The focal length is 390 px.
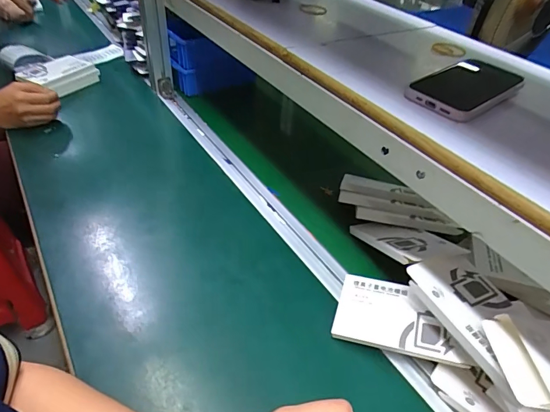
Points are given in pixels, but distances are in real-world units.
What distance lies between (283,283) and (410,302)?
0.157 m

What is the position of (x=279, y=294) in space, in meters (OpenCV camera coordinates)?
(0.006, 0.113, 0.496)

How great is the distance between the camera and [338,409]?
0.810 ft

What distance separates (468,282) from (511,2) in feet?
2.706

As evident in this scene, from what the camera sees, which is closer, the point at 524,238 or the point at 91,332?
the point at 524,238

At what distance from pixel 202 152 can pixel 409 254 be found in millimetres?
439

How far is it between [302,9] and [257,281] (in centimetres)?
44.5

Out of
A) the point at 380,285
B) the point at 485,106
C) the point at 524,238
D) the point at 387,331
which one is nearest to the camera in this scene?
the point at 524,238

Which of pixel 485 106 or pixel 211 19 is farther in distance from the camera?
pixel 211 19

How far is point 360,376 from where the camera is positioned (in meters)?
0.430

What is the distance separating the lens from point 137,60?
942mm

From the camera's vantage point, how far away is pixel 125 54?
99.6cm

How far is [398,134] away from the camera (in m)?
0.372

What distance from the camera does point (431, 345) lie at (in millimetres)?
411

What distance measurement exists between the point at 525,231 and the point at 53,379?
0.419 metres

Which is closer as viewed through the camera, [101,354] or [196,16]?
[101,354]

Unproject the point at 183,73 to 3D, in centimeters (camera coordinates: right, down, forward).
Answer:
(-19.9, -29.1, 84.5)

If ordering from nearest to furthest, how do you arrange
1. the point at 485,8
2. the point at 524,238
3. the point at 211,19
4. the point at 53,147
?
the point at 524,238, the point at 211,19, the point at 53,147, the point at 485,8

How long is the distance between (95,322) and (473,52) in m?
0.590

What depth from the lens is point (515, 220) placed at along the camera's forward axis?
0.301m

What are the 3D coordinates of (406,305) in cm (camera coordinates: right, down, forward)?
(15.2, 11.4, 44.5)

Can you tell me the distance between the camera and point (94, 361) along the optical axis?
42.4 cm

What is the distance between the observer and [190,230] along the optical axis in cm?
56.7
